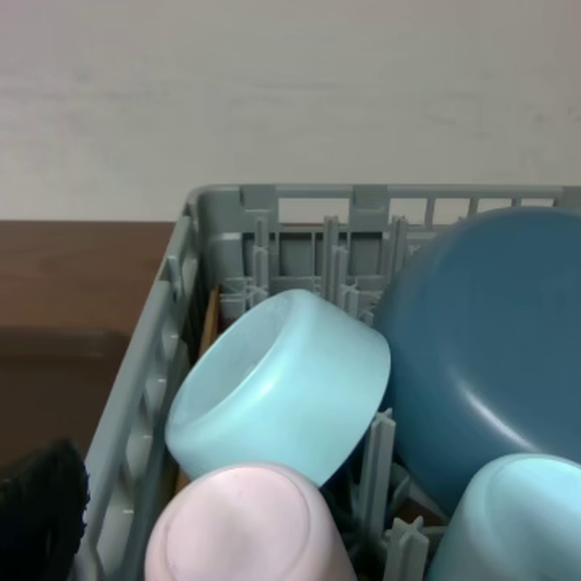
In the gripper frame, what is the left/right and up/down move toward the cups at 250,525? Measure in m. Go 0.024 m left and 0.059 m down.
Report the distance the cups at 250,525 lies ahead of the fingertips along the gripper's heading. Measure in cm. Approximately 4.1 cm.
